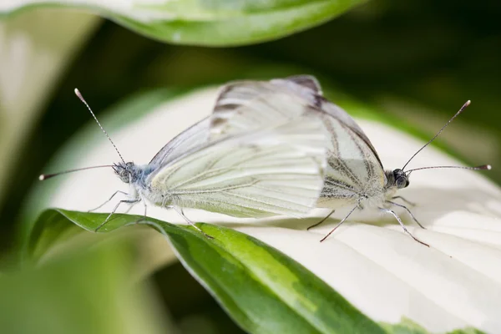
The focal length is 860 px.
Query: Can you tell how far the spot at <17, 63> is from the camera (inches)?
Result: I'd estimate 4.8 in.
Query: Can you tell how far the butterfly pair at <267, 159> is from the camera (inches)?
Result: I'd estimate 3.9 in.
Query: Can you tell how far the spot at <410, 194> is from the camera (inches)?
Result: I'd estimate 4.2 in.
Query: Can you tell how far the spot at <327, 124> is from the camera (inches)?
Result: I'd estimate 3.8 in.
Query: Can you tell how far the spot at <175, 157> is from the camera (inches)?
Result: I'd estimate 3.9 in.
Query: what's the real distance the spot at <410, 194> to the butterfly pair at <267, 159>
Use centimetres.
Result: Roughly 2.1 cm in a straight line.
